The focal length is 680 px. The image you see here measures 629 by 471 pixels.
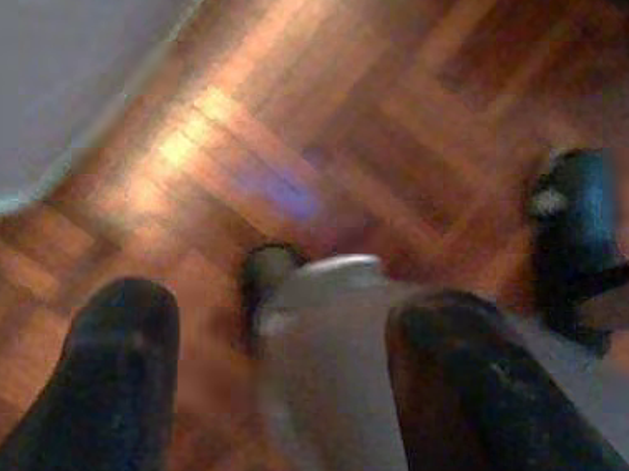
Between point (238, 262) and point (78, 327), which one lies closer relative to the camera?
point (78, 327)

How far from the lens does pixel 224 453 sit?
63.2cm

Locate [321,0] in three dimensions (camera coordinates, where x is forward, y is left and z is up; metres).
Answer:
(0.618, -0.005, 0.209)

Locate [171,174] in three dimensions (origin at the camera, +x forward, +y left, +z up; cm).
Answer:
(60.9, 13.1, 5.5)

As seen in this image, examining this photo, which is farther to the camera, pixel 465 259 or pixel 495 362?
pixel 465 259

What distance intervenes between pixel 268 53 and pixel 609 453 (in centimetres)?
58.4

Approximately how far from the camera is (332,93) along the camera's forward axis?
626mm

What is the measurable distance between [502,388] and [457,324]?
16 mm

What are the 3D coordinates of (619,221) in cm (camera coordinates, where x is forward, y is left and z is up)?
(67.1, -28.7, 1.2)

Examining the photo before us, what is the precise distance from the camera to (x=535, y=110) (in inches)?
25.75

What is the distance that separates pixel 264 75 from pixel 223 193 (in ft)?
0.371

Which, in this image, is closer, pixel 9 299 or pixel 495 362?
pixel 495 362

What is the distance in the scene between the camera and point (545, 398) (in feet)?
0.235

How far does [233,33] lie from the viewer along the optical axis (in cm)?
61.0

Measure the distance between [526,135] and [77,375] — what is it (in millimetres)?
637

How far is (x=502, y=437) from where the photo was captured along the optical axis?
68mm

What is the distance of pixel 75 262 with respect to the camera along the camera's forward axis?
1.962 ft

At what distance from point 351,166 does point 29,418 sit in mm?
578

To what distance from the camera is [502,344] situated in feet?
0.268

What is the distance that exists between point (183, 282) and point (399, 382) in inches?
20.98

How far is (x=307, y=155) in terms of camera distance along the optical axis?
0.627m
